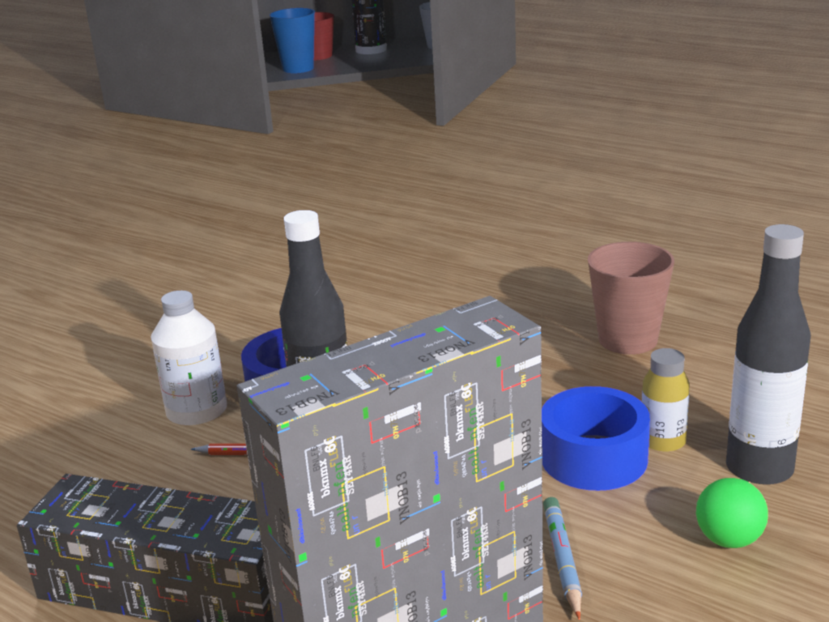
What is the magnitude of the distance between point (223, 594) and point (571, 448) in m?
0.328

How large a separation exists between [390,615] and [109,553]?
0.241 meters

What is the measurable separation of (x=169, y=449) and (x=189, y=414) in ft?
0.149

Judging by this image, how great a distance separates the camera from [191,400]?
3.651 ft

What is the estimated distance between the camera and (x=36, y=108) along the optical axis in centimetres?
215.0

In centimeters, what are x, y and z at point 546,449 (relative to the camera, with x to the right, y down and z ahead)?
(11.9, 12.5, 101.1)

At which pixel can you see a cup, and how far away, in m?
(630, 298), 1.156 m

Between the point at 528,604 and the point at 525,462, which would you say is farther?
the point at 528,604

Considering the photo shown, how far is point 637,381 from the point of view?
1149 millimetres

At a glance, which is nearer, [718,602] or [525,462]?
[525,462]

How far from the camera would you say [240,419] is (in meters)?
1.131

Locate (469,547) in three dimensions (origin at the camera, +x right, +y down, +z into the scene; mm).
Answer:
(38, 164, 774)

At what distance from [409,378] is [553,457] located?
13.86 inches

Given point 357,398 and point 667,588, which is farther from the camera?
point 667,588

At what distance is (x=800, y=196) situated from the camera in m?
1.551

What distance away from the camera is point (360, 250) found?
4.848 ft

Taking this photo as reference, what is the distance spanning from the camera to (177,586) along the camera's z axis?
0.851 metres

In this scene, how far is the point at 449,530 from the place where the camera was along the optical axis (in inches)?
29.80
